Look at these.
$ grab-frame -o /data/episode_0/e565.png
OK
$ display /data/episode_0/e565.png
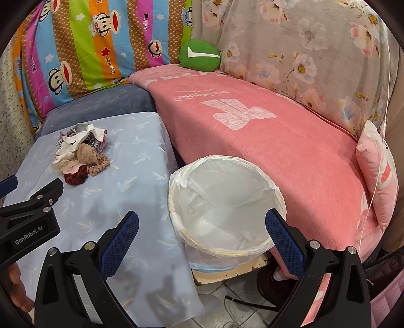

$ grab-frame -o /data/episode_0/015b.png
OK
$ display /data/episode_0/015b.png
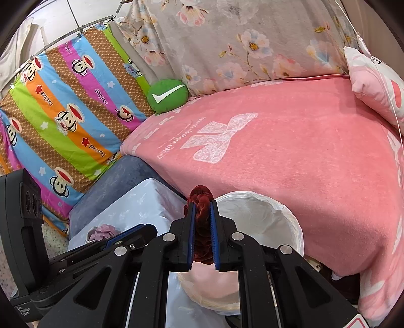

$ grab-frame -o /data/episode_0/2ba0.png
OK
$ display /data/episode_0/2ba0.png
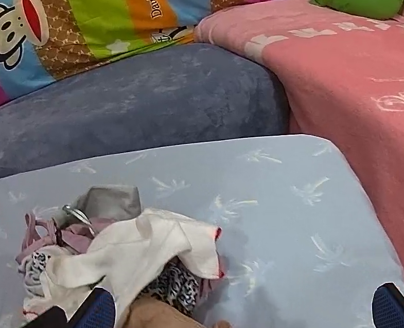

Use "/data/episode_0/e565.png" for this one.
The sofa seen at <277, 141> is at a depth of 17.2 inches.
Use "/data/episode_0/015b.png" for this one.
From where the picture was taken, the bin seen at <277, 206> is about 10.6 inches away.
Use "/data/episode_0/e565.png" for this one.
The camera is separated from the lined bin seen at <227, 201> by 19.2 inches.
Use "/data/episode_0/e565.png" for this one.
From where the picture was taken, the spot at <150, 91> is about 30.0 inches away.
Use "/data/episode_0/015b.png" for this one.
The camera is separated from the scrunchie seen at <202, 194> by 5.3 inches.
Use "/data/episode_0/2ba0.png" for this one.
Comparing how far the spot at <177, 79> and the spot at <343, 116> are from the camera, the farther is the spot at <177, 79>.
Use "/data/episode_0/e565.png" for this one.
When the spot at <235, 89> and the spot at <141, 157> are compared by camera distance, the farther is the spot at <235, 89>.
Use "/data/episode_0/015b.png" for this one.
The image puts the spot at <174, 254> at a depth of 2.7 inches.
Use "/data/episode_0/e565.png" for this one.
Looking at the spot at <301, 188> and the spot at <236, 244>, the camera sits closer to the spot at <301, 188>.
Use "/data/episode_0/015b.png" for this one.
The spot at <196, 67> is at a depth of 36.1 inches.
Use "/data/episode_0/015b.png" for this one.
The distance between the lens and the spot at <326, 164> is 9.7 inches.
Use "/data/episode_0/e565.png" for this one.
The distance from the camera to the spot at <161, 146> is 17.2 inches.
